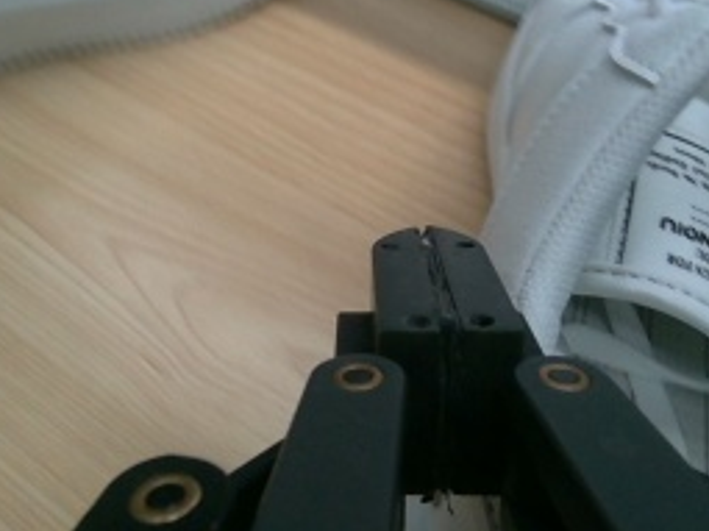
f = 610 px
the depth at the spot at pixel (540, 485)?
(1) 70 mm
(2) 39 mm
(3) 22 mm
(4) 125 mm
(1)
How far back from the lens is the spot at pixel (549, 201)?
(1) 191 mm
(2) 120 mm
(2)
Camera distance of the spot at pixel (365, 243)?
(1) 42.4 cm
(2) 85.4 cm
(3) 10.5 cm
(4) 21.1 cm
(4)
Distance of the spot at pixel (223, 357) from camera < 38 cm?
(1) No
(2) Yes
(2)
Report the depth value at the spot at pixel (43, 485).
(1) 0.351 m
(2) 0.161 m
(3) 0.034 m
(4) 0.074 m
(2)
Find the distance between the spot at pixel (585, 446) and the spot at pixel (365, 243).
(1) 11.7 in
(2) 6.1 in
(2)
